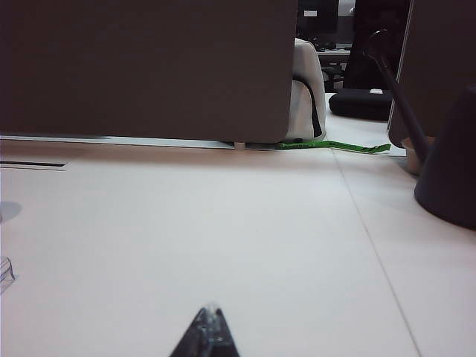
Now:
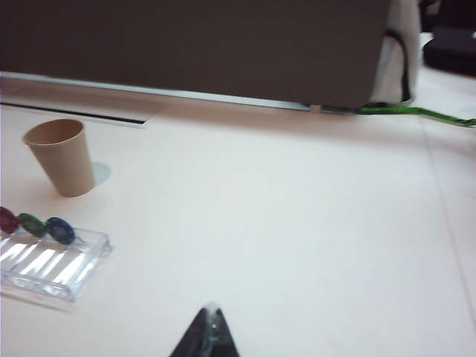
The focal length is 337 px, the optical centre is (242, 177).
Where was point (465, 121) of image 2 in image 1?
[369, 149]
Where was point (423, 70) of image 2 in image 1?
[330, 116]
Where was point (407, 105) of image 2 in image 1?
[320, 139]
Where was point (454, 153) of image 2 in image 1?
[363, 173]
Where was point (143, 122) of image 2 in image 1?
[62, 165]
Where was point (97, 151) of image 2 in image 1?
[7, 192]
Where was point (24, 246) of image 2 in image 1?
out of view
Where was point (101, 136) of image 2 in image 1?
[13, 179]
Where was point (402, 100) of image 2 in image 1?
[315, 135]
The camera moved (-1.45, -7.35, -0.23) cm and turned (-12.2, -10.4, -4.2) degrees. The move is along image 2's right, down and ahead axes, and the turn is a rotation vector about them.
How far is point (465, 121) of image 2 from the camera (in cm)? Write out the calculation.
Match in image 1: (369, 149)
Lens distortion: small
Corrected for the turn = (369, 149) rotated by (12.2, 10.4, 4.2) degrees = (457, 81)
Disparity in y = 81 - 121 = -40 px
Pixels from centre = 81 - 177 = -96 px
Depth = (focal length * move down - pixels from centre * move ahead) / disparity = (337 * (-7.35) - (-96) * (-0.23)) / (-40) = (-2476.95 - 22.08) / (-40) = -2499.03 / (-40) = 62.5 cm
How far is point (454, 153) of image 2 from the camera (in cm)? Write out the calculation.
Match in image 1: (363, 173)
Lens distortion: small
Corrected for the turn = (363, 173) rotated by (12.2, 10.4, 4.2) degrees = (445, 109)
Disparity in y = 109 - 153 = -44 px
Pixels from centre = 109 - 177 = -68 px
Depth = (focal length * move down - pixels from centre * move ahead) / disparity = (337 * (-7.35) - (-68) * (-0.23)) / (-44) = (-2476.95 - 15.64) / (-44) = -2492.59 / (-44) = 56.6 cm
